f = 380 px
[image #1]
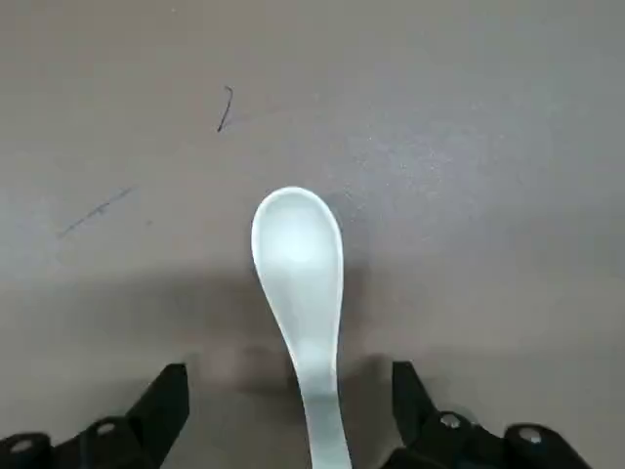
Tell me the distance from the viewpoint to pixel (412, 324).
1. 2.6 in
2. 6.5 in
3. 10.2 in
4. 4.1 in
2
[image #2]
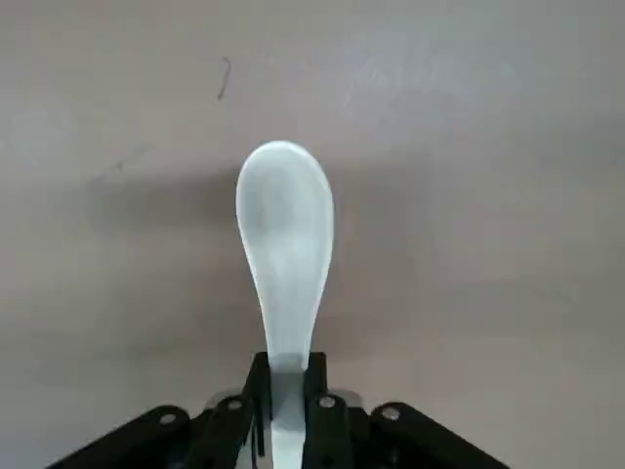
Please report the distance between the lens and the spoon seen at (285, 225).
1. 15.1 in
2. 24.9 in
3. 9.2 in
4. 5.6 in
4
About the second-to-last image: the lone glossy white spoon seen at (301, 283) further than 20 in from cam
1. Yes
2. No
2
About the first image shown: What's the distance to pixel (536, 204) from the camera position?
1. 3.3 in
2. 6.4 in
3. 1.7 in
2
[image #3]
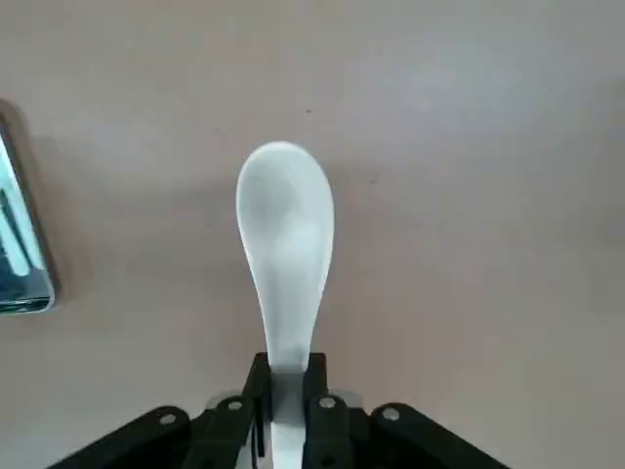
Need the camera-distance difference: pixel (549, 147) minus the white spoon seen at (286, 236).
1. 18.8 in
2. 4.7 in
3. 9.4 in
3
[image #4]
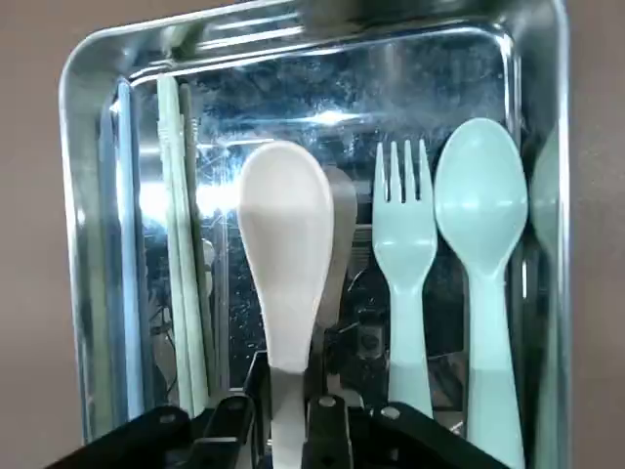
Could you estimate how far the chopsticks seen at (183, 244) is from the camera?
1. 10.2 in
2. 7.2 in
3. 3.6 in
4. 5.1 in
2
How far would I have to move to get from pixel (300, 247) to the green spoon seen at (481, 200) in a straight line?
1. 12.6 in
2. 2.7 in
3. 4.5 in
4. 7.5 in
2
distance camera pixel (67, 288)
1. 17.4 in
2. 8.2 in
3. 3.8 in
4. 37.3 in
2
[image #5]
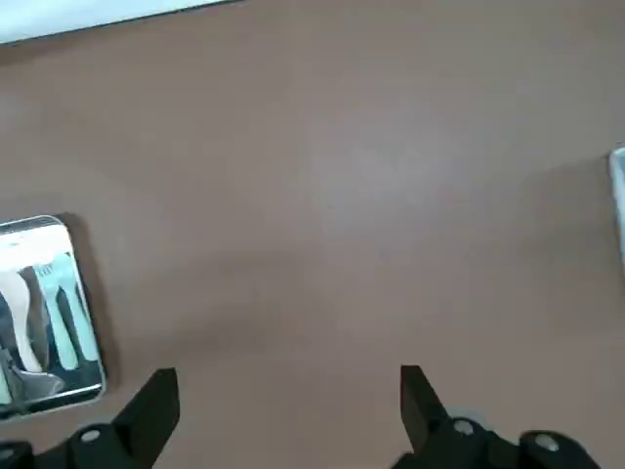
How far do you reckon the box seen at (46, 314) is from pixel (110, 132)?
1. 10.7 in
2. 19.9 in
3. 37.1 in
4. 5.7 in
1
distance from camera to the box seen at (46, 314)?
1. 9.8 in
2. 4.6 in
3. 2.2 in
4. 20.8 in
4
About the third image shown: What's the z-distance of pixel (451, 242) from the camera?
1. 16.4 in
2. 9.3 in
1
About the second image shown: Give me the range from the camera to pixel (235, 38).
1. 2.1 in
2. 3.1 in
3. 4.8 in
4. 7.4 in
4
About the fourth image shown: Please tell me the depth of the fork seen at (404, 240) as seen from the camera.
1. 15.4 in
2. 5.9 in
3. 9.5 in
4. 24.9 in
2
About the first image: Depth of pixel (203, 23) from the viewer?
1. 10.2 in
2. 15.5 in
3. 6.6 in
3
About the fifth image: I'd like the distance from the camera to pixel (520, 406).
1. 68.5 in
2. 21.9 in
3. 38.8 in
2
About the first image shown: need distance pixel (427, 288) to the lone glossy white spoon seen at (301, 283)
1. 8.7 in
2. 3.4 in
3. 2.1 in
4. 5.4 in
3
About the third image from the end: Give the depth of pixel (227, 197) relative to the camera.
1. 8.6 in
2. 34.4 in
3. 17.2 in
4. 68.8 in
3
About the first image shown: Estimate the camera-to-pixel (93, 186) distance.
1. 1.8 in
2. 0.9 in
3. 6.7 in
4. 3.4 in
3
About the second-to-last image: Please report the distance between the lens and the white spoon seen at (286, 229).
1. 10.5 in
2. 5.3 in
2
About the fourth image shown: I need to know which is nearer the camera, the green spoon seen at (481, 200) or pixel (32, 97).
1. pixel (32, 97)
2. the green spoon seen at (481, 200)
2
